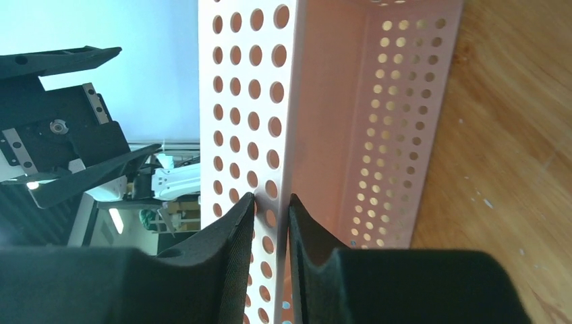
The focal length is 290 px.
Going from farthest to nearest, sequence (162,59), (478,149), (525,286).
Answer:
1. (162,59)
2. (478,149)
3. (525,286)

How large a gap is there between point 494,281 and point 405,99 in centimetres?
25.5

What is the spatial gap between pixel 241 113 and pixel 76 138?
253mm

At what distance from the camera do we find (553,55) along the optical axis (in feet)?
0.585

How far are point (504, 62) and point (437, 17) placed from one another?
0.216 ft

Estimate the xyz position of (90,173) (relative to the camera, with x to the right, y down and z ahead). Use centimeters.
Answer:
(-18.8, 1.3, 28.0)

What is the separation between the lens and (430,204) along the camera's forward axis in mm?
277

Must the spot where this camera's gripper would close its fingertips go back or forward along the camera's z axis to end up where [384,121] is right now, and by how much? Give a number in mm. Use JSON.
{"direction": "forward", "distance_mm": 124}

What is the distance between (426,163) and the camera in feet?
0.876

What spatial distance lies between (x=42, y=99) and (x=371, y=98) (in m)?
0.317

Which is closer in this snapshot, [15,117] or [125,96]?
[15,117]

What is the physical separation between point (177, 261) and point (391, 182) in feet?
0.830

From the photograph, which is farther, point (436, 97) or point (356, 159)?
point (356, 159)

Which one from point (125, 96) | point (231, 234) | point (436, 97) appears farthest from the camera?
point (125, 96)

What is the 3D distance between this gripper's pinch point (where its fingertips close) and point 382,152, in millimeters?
168

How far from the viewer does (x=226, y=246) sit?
0.263 ft

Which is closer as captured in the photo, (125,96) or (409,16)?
(409,16)

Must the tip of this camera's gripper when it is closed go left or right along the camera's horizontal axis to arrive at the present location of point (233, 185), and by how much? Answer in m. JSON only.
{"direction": "left", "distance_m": 0.020}

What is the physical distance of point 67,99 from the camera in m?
0.300

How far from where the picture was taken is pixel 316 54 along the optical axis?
0.226 m

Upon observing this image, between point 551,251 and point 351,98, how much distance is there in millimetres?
179

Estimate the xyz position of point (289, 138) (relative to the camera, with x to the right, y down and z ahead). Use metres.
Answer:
(0.002, -0.010, 0.126)

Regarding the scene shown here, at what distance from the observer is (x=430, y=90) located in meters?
0.254

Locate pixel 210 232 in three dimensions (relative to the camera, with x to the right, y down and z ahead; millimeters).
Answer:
(-23, 23, 92)

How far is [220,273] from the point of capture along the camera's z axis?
0.069 m

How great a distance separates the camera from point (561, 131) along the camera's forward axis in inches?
6.85

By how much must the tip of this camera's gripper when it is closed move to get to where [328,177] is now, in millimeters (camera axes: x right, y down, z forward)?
(48, -4, 125)
